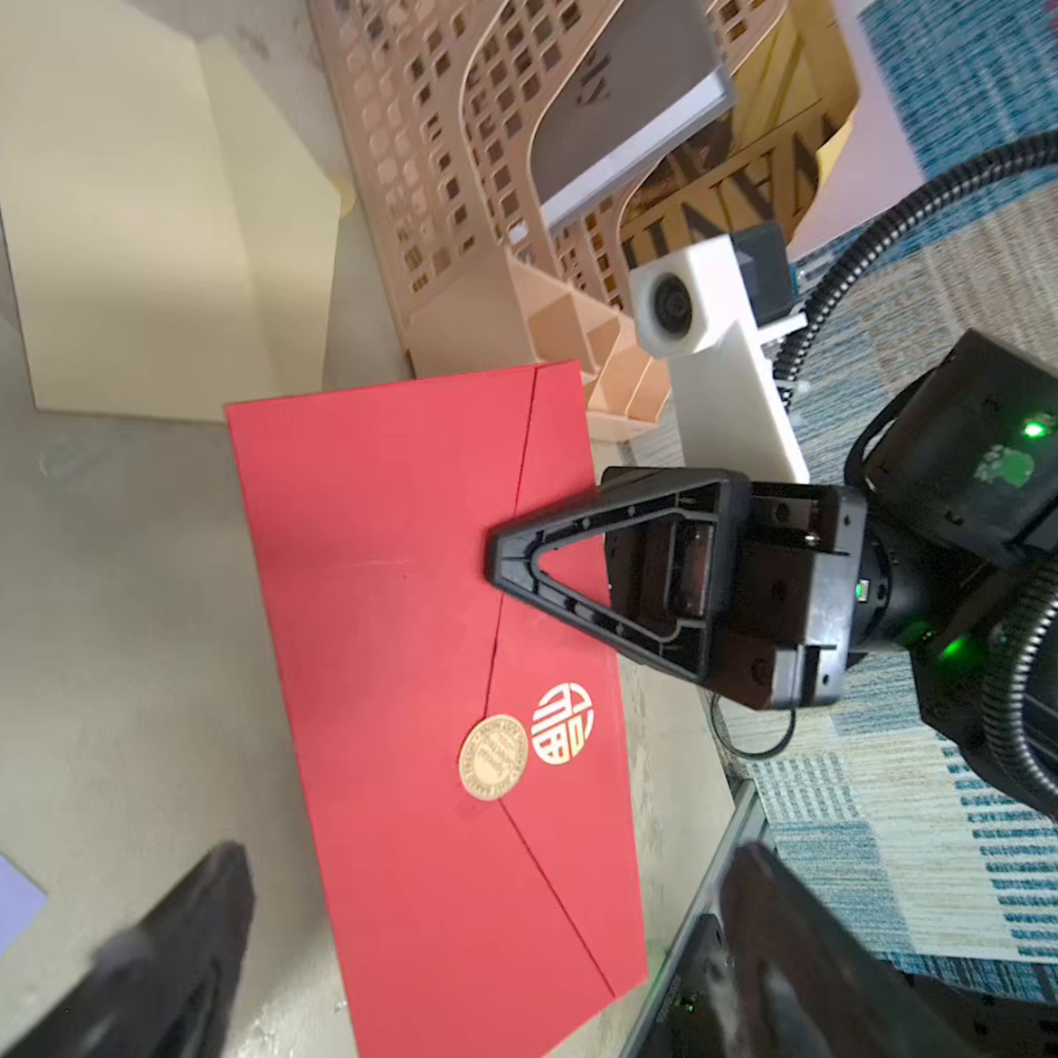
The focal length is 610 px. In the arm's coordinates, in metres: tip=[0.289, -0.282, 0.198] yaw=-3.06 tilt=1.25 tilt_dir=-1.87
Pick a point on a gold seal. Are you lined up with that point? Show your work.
Gold seal: at (498, 744)
Where the gripper would land if lowered vertically: (76, 922)
Gap right in the image ≈ 0.076 m
Gap up in the image ≈ 0.048 m
Image right, in the arm's axes = (cos(yaw), sin(yaw)) = (cos(-3.06), sin(-3.06)) = (-0.997, -0.082)
Image up, in the arm's axes = (-sin(yaw), cos(yaw)) = (0.082, -0.997)
Move = gap right · image right + gap up · image up = 0.076 · (-0.997, -0.082) + 0.048 · (0.082, -0.997) = (-0.072, -0.054) m
New position = tip + move = (0.289, -0.282) + (-0.072, -0.054) = (0.217, -0.336) m
Distance to move = √((-0.072)² + (-0.054)²) = 0.090 m
Lined up (within 0.02 m)? 0.090 ≥ 0.02, so no
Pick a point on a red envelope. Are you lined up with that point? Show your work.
Red envelope: at (480, 899)
Where the gripper would land if lowered vertically: (76, 922)
Gap right in the image ≈ 0.095 m
Gap up in the image ≈ 0.007 m
Image right, in the arm's axes = (cos(yaw), sin(yaw)) = (cos(-3.06), sin(-3.06)) = (-0.997, -0.082)
Image up, in the arm's axes = (-sin(yaw), cos(yaw)) = (0.082, -0.997)
Move = gap right · image right + gap up · image up = 0.095 · (-0.997, -0.082) + 0.007 · (0.082, -0.997) = (-0.094, -0.015) m
New position = tip + move = (0.289, -0.282) + (-0.094, -0.015) = (0.195, -0.297) m
Distance to move = √((-0.094)² + (-0.015)²) = 0.095 m
Lined up (within 0.02 m)? 0.095 ≥ 0.02, so no
